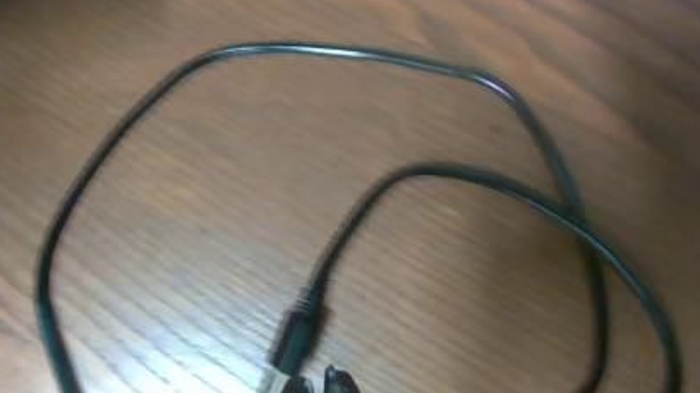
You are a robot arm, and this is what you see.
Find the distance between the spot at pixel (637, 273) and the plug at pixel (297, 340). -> 12.3 centimetres
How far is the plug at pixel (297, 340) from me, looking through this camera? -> 20.4 centimetres
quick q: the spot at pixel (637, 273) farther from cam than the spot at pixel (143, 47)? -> no
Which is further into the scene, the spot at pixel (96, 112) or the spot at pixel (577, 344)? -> the spot at pixel (96, 112)
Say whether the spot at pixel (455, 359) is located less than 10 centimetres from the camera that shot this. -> no
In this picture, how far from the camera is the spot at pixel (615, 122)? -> 21.3 centimetres
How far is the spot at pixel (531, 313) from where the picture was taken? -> 20.1 centimetres
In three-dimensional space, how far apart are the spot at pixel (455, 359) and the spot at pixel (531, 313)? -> 3.1 centimetres
